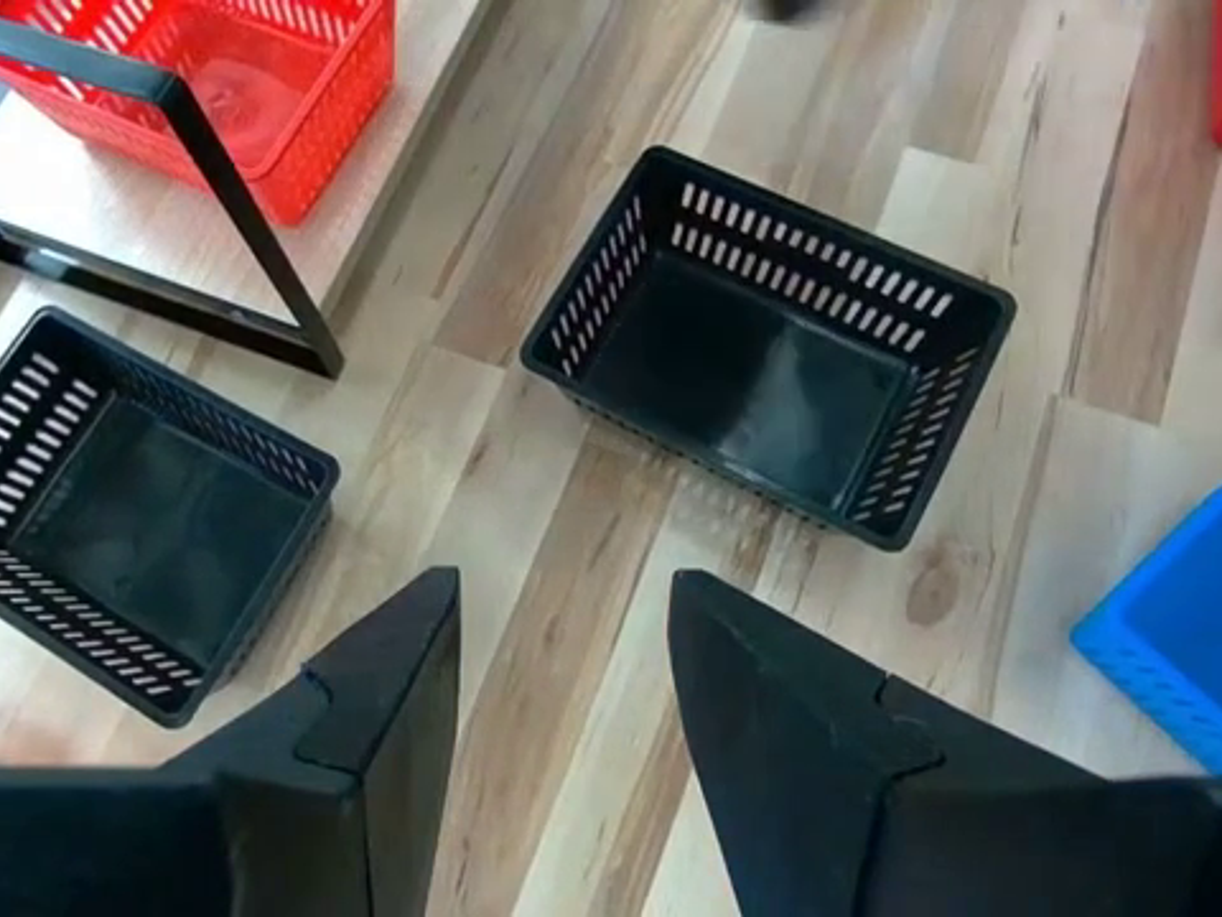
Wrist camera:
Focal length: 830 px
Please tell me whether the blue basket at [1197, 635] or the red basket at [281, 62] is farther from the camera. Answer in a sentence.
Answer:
The red basket is further away.
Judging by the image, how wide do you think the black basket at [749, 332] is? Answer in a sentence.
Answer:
It measures about 112 mm.
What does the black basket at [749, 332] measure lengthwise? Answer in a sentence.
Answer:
It's about 158 mm long.
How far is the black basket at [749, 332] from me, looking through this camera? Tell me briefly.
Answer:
Close to 375 mm.
